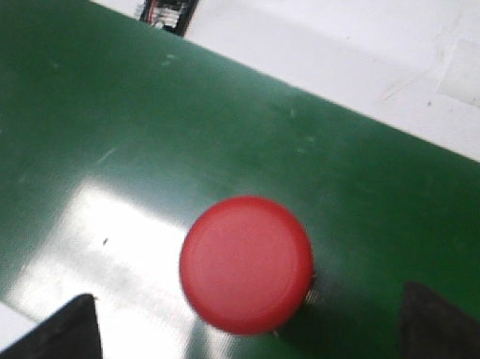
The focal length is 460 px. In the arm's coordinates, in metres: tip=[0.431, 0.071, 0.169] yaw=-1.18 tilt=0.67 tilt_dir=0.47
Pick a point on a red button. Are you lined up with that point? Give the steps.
Red button: at (246, 253)
Where the gripper would land if lowered vertically: (257, 325)
Error right in the picture ≈ -0.001 m
Error up in the picture ≈ 0.016 m
Picture right, in the arm's axes = (cos(yaw), sin(yaw)) = (cos(-1.18), sin(-1.18)) = (0.381, -0.925)
Picture up, in the arm's axes = (-sin(yaw), cos(yaw)) = (0.925, 0.381)
Move = error right × picture right + error up × picture up = -0.001 × (0.381, -0.925) + 0.016 × (0.925, 0.381) = (0.014, 0.007) m
New position = tip + move = (0.431, 0.071) + (0.014, 0.007) = (0.445, 0.078) m
Distance to move = √(0.014² + 0.007²) = 0.016 m
Lined up (within 0.02 m)? 0.016 < 0.02, so yes
